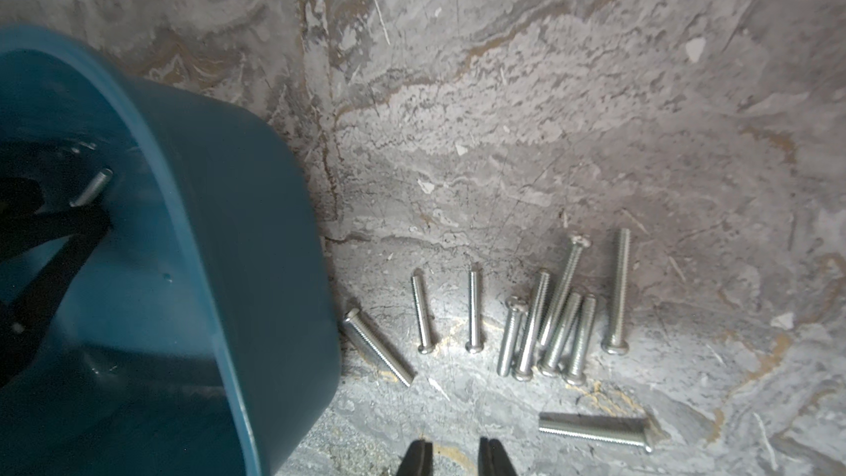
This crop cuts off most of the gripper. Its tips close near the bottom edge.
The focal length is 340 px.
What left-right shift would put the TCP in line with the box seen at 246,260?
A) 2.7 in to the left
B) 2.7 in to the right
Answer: A
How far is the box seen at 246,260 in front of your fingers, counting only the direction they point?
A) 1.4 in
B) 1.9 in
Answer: A
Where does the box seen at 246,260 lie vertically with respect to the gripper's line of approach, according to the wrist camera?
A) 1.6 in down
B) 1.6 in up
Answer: B
